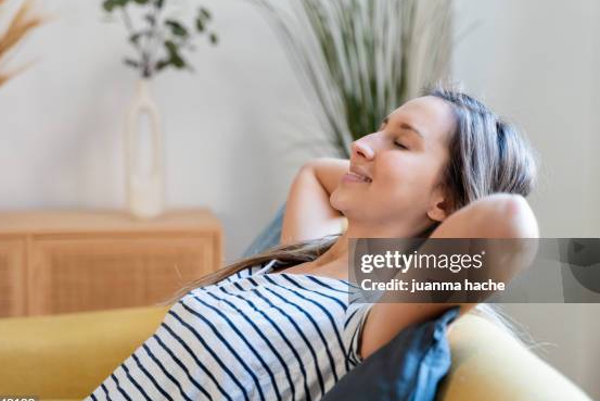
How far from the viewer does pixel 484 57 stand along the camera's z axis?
10.1 feet

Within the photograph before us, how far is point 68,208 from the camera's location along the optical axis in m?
3.51

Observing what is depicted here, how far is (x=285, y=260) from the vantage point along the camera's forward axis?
1821 mm

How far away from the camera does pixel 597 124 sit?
2754mm

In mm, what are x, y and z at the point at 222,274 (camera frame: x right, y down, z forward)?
(-145, 139, 1792)

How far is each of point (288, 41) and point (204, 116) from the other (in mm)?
411

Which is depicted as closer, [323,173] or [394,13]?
[323,173]

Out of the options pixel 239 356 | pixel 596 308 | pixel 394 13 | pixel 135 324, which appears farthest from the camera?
pixel 394 13

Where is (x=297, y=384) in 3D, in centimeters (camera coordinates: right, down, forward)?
(0, 28, 145)

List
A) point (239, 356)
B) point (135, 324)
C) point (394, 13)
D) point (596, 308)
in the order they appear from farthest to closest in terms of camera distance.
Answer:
point (394, 13), point (596, 308), point (135, 324), point (239, 356)

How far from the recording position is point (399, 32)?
3.32 meters

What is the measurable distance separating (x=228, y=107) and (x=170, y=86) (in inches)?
8.8

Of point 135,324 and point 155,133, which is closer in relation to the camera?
point 135,324

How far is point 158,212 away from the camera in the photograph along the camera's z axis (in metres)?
3.26

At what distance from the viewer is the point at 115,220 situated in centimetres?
324

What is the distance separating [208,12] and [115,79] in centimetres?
43

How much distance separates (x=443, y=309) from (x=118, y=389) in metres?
0.70

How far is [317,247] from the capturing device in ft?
6.04

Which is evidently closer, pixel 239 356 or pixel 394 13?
pixel 239 356

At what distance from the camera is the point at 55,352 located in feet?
6.41

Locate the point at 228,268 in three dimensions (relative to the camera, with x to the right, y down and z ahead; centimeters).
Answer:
(-14, 13, 180)

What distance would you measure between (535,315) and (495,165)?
1570 mm

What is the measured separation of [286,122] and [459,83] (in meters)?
1.85
